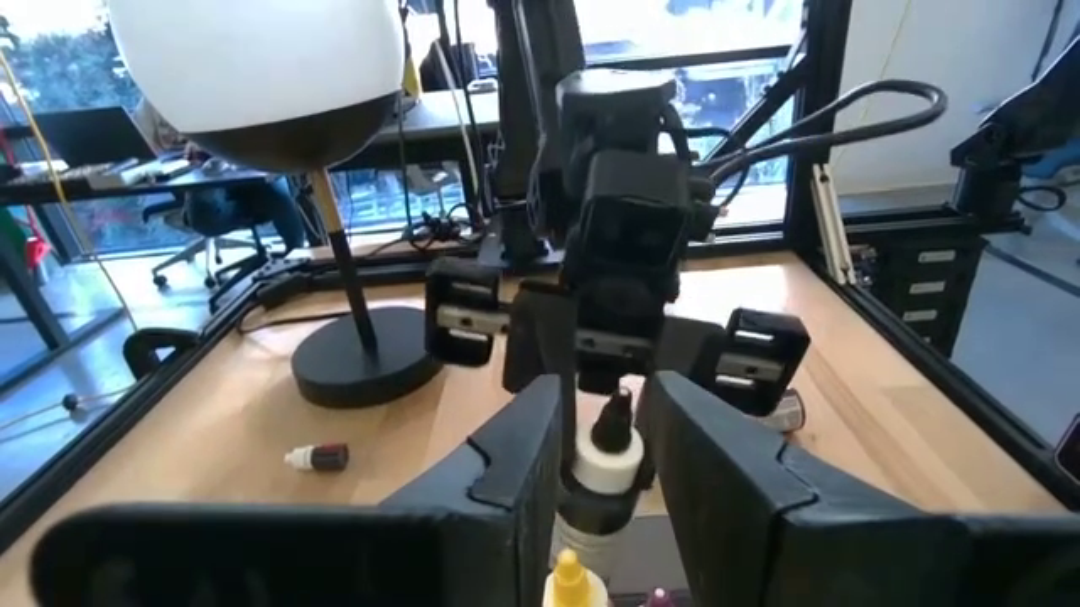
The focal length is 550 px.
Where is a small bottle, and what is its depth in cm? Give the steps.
Position in the image: (598, 499)
Edges: (573, 472), (638, 490)
Span in the image = sqrt((638 - 573)^2 + (490 - 472)^2) = 67 px
True span ≈ 2.8 cm
Depth = focal length * true span / span in the image = 550 * 2.8 / 67 = 23.0 cm
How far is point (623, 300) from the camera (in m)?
0.265
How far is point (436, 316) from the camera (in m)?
0.263
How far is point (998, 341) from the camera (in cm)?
206.5
